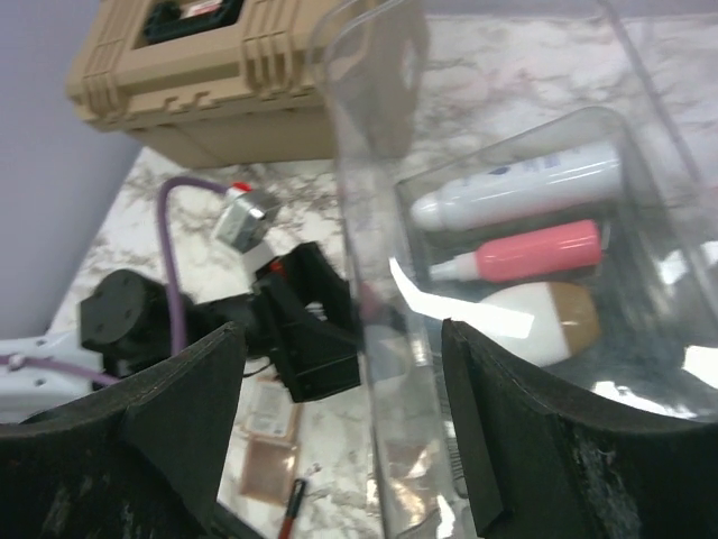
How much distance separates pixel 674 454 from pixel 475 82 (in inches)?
23.35

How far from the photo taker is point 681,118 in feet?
1.470

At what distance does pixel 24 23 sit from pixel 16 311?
47.3 cm

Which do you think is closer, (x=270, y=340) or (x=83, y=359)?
(x=270, y=340)

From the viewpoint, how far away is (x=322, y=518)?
46.7 centimetres

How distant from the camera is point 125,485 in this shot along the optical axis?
0.072 meters

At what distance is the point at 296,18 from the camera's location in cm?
40.6

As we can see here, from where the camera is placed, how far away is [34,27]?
689mm

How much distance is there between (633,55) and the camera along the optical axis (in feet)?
1.600

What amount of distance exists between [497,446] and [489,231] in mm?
276

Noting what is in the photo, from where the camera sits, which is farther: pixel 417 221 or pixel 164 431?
pixel 417 221

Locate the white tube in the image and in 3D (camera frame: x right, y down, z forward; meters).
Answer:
(515, 185), at (0.116, -0.066, 0.333)

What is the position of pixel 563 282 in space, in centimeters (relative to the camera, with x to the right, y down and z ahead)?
(14.9, 0.7, 32.4)

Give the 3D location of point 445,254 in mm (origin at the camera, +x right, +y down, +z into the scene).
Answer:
(69, -15, 366)

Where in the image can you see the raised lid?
[370,170]

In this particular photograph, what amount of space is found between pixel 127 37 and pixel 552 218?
535 millimetres

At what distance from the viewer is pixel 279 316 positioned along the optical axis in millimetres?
315

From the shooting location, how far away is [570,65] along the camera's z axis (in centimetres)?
51.6

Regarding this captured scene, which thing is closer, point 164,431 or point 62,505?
point 62,505
